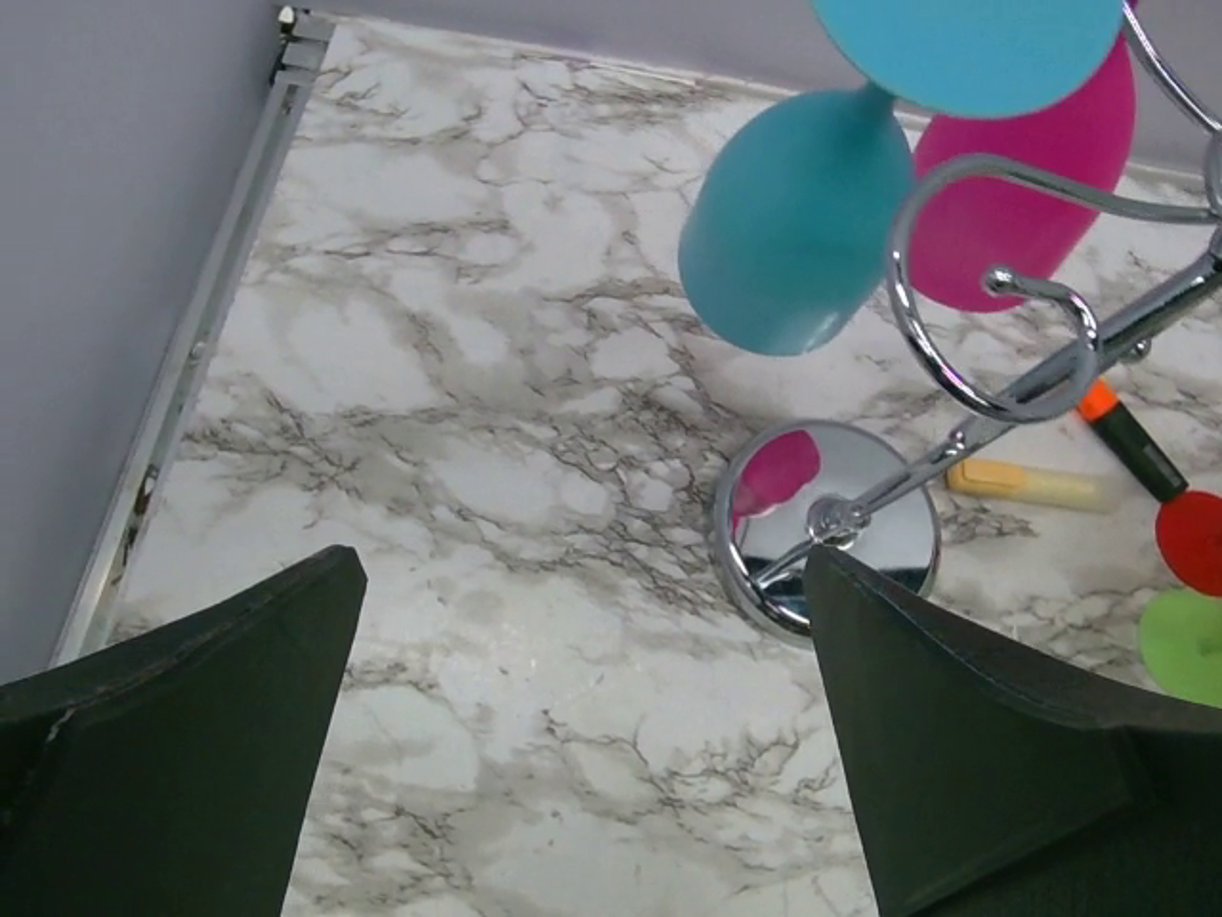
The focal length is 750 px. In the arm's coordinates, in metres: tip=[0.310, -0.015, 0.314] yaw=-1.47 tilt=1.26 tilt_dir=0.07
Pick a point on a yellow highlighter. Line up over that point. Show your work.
Yellow highlighter: pixel (978, 476)
Going straight down, the gripper lands at: (545, 695)
Gap right in the picture: about 0.275 m
Gap up in the picture: about 0.138 m
Picture right, in the arm's axes = (cos(yaw), sin(yaw)) = (cos(-1.47), sin(-1.47)) = (0.101, -0.995)
Picture up, in the arm's axes = (-sin(yaw), cos(yaw)) = (0.995, 0.101)
Move = gap right * picture right + gap up * picture up = 0.275 * (0.101, -0.995) + 0.138 * (0.995, 0.101) = (0.165, -0.260) m
New position = tip + move = (0.310, -0.015) + (0.165, -0.260) = (0.475, -0.275) m
Distance to move = sqrt(0.165^2 + (-0.260)^2) = 0.308 m
Lined up before the move (within 0.02 m)? 0.308 >= 0.02, so no
